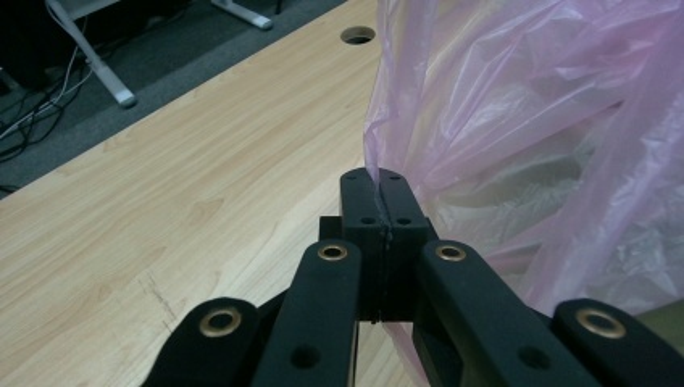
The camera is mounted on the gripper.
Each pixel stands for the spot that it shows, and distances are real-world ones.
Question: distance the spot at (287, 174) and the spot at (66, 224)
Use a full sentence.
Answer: Taking depth into account, the spot at (287, 174) and the spot at (66, 224) are 218 millimeters apart.

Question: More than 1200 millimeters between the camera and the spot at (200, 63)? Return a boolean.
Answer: True

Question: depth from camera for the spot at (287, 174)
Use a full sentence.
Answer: The range from the camera to the spot at (287, 174) is 349 millimeters.

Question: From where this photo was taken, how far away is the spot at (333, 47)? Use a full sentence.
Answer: The camera is separated from the spot at (333, 47) by 480 millimeters.

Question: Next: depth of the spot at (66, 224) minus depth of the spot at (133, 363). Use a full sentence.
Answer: The difference in camera distance, the spot at (66, 224) minus the spot at (133, 363), is 81 millimeters.

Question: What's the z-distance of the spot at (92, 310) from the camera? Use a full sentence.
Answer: By my estimate, the spot at (92, 310) is 281 millimeters from the camera.

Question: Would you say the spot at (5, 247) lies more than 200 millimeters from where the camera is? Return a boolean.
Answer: True

